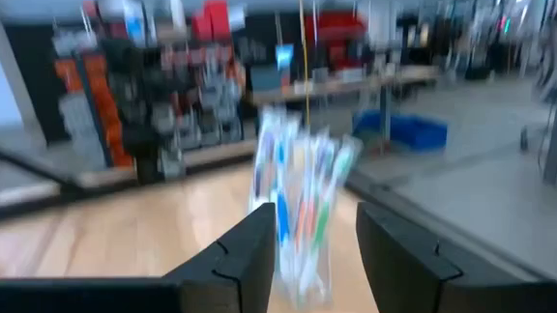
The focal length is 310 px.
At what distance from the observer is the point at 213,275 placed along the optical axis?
0.058 m

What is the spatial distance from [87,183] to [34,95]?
4.095 meters

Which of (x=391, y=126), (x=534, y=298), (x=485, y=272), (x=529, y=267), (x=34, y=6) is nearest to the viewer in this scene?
(x=534, y=298)

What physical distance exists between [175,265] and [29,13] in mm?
4847

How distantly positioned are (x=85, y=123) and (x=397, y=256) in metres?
2.782

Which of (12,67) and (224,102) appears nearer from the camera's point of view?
(224,102)

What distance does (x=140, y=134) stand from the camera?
685mm

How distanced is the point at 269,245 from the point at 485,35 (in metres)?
6.559

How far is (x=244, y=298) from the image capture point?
0.061 metres

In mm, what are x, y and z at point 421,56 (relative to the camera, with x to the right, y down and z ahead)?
(2298, -1612, 4976)

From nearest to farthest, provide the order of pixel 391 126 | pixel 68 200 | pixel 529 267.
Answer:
pixel 68 200
pixel 529 267
pixel 391 126

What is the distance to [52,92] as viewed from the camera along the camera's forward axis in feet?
12.712

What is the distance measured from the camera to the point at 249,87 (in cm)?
245.9

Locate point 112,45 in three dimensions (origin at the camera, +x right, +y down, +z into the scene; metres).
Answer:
(-0.314, -0.210, 0.597)

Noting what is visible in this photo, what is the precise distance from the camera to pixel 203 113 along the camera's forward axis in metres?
2.384

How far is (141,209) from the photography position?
0.648 meters

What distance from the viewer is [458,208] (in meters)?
2.034

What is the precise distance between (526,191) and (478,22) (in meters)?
4.219

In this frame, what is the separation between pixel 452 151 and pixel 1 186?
4.152 m

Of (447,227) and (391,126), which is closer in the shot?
(447,227)

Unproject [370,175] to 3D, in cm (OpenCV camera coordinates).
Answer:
(79.6, 16.2, 267.0)

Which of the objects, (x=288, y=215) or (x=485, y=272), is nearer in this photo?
(x=485, y=272)

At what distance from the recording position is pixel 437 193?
2242 millimetres
